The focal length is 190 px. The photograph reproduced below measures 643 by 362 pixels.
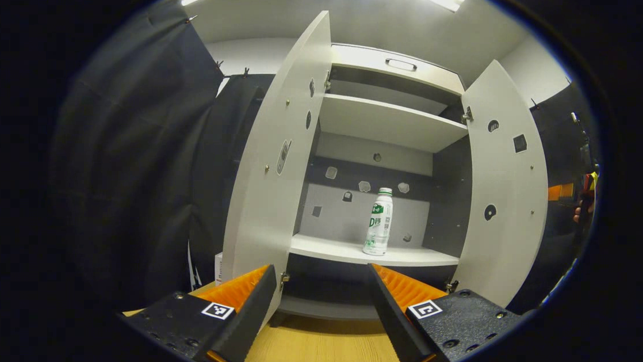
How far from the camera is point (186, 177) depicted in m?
0.750

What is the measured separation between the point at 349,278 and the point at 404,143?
2.215 ft

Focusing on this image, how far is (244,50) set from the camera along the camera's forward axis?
4.123 ft

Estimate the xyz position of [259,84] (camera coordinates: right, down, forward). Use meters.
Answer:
(-0.429, -0.752, 1.060)

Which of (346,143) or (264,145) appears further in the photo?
(346,143)

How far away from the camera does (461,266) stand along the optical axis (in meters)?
0.354

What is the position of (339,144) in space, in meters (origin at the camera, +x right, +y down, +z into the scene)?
(0.074, -0.168, 0.736)

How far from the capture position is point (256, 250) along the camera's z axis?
204 millimetres

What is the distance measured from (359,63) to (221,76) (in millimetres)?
1112

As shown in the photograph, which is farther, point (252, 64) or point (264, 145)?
point (252, 64)

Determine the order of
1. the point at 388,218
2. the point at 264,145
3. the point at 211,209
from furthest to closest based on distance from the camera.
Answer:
the point at 211,209 → the point at 388,218 → the point at 264,145

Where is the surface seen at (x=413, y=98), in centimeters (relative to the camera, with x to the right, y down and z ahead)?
(35.5, -36.2, 58.0)

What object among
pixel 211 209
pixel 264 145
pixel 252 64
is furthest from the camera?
pixel 252 64

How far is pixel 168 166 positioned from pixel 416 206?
1119 millimetres

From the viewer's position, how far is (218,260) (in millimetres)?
363

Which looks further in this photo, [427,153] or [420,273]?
[427,153]

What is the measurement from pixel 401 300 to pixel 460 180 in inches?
22.91

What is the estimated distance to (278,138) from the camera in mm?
214

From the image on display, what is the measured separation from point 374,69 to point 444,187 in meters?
0.541

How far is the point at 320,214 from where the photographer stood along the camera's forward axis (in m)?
0.691

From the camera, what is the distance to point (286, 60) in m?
0.194

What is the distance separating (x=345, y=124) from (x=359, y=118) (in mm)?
76

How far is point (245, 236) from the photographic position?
17.0 centimetres
